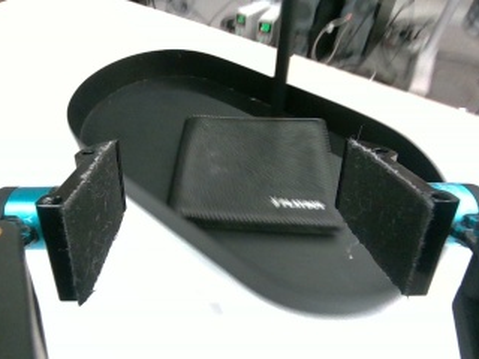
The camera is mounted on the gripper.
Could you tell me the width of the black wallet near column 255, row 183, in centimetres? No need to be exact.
11 centimetres.
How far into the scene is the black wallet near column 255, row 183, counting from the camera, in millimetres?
220 millimetres.
